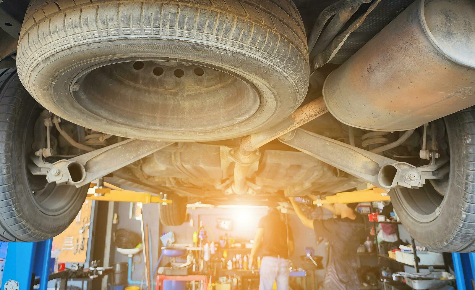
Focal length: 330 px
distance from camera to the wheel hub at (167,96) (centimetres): 76
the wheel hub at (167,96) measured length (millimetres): 420
